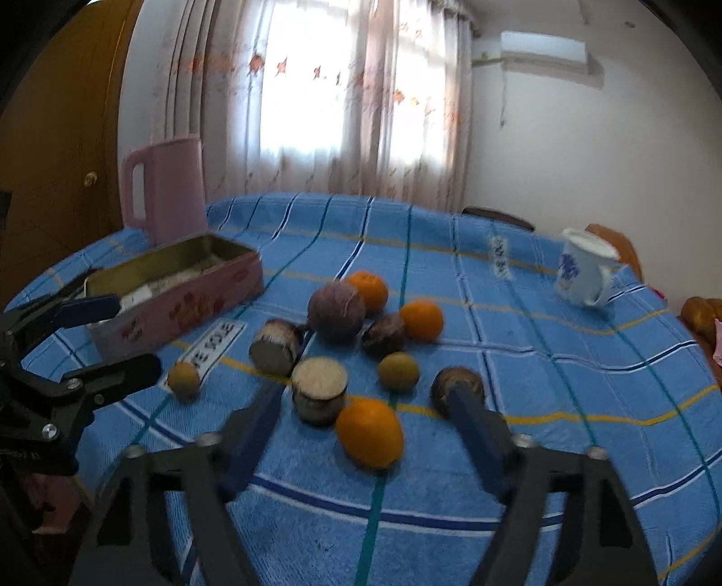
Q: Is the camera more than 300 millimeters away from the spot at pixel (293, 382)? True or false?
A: false
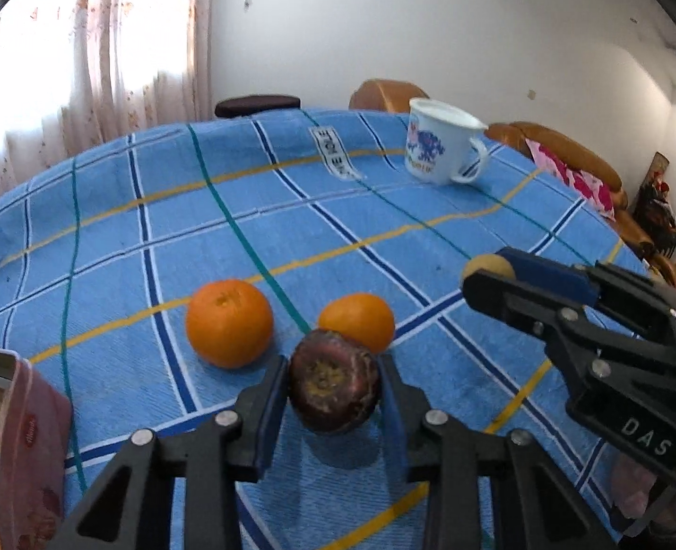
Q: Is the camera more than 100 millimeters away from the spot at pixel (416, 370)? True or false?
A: true
